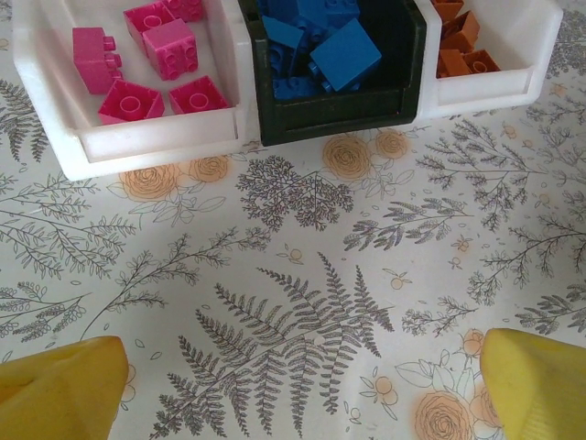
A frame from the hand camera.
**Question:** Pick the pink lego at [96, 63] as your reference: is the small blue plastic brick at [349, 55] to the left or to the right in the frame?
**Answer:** right

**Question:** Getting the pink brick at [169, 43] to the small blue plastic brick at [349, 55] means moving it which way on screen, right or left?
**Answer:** right

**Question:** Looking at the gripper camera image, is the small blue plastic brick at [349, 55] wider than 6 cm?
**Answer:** nope

